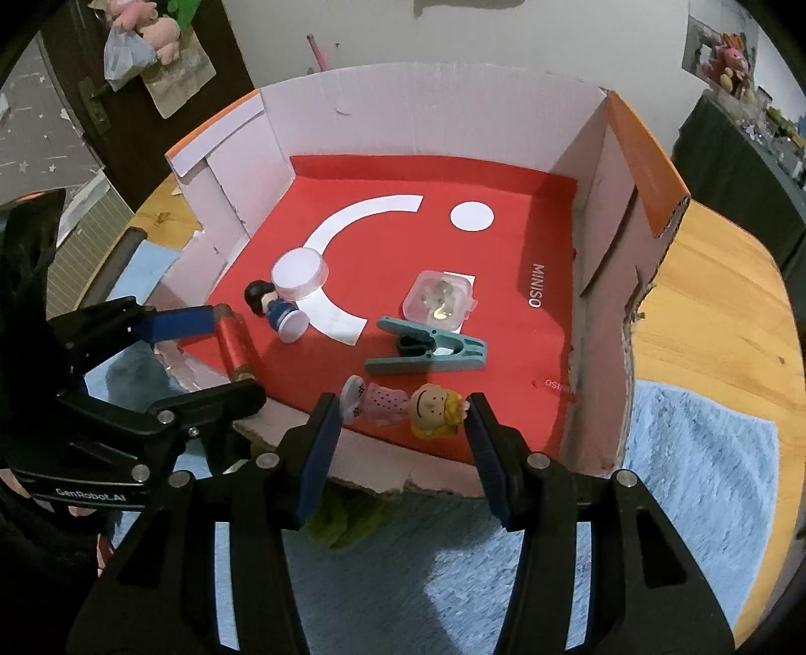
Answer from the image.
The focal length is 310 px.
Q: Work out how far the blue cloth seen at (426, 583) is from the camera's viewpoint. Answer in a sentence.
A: Seen from the camera, the blue cloth seen at (426, 583) lies at a depth of 11.1 centimeters.
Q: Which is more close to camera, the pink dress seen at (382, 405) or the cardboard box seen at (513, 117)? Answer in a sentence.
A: Comparing how far the pink dress seen at (382, 405) and the cardboard box seen at (513, 117) are from the camera, the nearer is the pink dress.
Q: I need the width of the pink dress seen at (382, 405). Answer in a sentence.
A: The real width of the pink dress seen at (382, 405) is roughly 1.8 centimeters.
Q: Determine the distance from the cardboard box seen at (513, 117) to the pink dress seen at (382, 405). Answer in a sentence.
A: As the crow flies, the cardboard box seen at (513, 117) to the pink dress seen at (382, 405) is 20.0 centimeters.
